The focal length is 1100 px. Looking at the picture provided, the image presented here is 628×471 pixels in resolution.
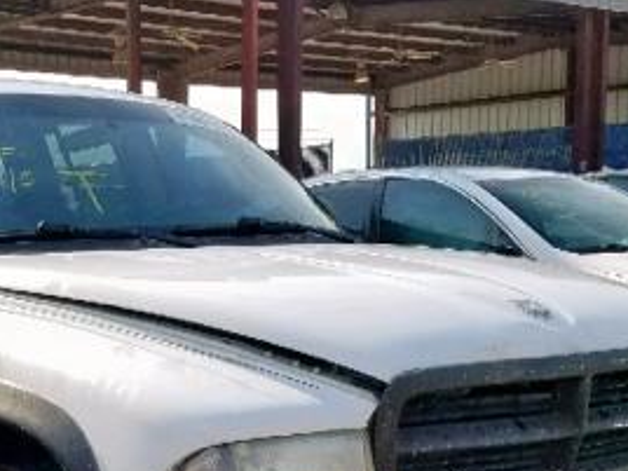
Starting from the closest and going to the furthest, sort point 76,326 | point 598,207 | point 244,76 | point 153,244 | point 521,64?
point 76,326 < point 153,244 < point 598,207 < point 244,76 < point 521,64

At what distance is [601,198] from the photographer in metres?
7.07

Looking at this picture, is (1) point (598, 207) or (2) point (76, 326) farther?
(1) point (598, 207)

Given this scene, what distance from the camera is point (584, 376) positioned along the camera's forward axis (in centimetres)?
238

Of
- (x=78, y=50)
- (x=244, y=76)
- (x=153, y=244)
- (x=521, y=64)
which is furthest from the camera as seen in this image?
(x=521, y=64)

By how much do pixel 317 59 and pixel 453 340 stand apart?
2549 cm

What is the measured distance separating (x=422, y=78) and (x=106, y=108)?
88.8ft

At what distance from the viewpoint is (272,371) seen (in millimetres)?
2149

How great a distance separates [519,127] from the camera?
1140 inches

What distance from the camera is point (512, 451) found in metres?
2.31

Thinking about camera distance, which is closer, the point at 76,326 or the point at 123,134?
the point at 76,326

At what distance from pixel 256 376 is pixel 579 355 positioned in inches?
28.1

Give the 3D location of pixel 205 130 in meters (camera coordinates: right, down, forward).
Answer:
(-0.38, -0.36, 3.81)

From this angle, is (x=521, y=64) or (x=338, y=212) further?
(x=521, y=64)

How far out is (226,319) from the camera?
2250 mm

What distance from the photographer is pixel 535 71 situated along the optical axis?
28.5 m

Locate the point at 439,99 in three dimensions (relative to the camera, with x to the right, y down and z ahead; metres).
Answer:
(3.28, -3.62, 30.73)

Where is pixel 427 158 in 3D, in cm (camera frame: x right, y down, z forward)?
(219, -151, 2252)

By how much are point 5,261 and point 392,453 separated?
3.77ft

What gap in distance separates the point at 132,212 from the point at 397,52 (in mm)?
24596

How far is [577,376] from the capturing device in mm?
2375

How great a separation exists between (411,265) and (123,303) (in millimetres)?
837

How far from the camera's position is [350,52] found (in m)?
26.4
